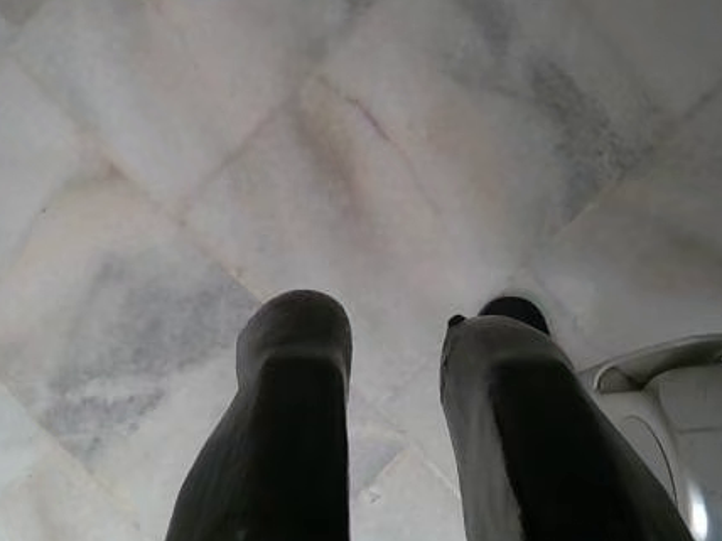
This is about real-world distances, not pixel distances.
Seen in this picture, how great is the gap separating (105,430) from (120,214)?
0.705 ft

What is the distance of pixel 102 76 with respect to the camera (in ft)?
2.235

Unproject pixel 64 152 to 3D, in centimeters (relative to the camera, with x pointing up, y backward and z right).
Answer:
(12.0, -68.4, -30.2)

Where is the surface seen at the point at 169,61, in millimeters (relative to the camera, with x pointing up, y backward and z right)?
(209, -674, -192)

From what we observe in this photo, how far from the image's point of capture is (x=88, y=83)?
26.89 inches

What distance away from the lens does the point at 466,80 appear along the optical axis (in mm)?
645

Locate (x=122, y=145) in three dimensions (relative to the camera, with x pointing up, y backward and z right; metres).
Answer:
(0.125, -0.677, -0.240)

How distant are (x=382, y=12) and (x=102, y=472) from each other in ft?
1.728

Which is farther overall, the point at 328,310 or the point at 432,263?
the point at 432,263

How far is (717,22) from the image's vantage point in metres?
0.622

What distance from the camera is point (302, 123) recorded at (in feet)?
2.162

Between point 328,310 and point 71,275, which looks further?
point 71,275

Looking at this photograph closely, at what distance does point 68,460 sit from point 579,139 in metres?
0.584

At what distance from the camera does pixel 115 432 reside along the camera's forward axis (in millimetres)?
669

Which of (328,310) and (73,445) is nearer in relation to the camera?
(328,310)

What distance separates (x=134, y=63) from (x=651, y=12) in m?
0.497

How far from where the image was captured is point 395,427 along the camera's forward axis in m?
0.642

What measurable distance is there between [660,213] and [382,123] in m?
0.266

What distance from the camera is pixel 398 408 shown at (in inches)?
25.28

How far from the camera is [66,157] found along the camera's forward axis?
684 mm

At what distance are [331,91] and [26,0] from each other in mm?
342
